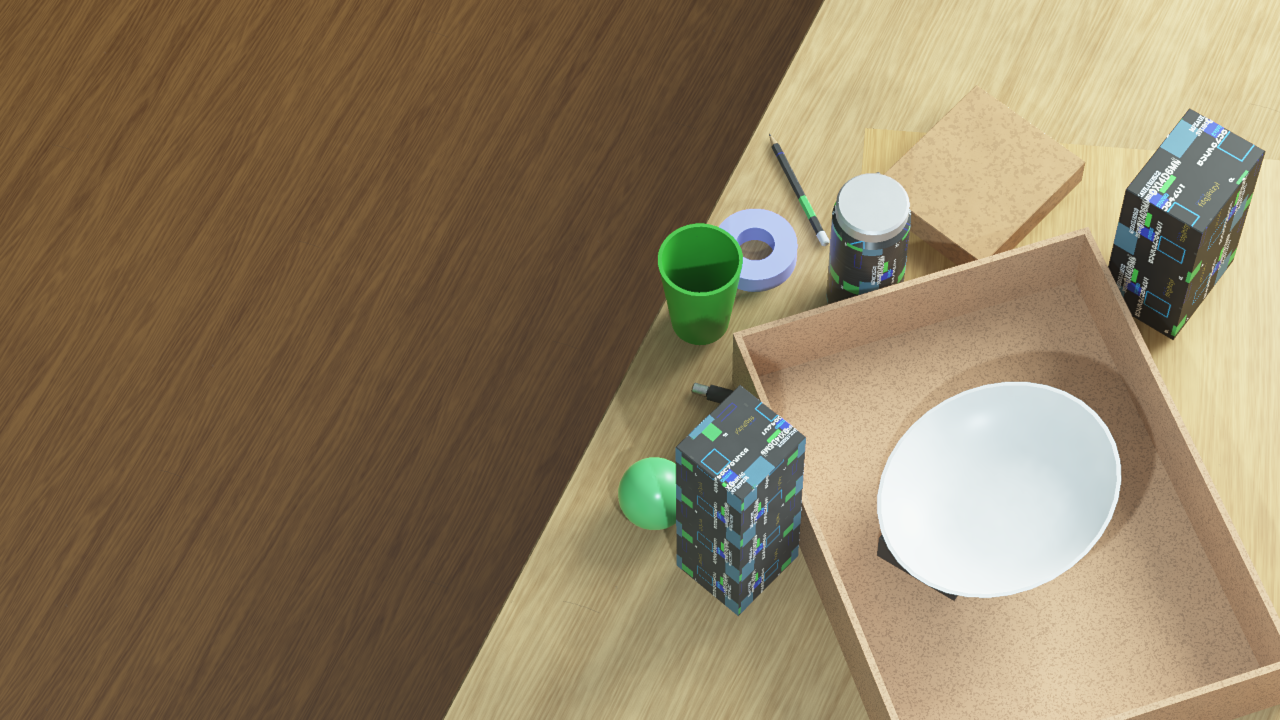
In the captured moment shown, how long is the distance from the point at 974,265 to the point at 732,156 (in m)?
1.062

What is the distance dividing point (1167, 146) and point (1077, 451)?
0.249 meters

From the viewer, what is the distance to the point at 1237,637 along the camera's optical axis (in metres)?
2.297

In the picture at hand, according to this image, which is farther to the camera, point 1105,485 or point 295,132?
point 295,132

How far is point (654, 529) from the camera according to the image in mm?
2332

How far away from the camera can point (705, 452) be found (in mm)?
2166

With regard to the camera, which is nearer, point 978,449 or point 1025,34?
point 978,449

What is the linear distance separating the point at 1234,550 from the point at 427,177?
138.4 cm

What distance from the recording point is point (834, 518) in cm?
235.3

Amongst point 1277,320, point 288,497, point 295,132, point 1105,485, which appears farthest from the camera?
point 295,132

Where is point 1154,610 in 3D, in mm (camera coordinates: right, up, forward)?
(395, -192, 2310)

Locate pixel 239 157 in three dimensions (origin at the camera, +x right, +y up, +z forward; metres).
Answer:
(-0.456, 0.231, 3.430)

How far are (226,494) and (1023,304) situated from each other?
109.2cm

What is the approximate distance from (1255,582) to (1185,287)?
0.255m

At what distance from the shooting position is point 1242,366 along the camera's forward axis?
2.419 meters

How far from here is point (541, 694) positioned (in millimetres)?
2287

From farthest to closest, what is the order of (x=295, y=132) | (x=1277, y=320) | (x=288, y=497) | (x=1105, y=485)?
(x=295, y=132) → (x=288, y=497) → (x=1277, y=320) → (x=1105, y=485)

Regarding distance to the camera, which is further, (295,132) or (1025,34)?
(295,132)

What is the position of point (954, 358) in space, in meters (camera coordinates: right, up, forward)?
(0.253, 0.001, 2.423)

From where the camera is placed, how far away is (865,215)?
2.325 metres

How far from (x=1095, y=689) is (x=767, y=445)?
333 millimetres

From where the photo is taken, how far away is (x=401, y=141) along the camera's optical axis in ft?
11.279

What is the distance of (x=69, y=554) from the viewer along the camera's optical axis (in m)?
3.183
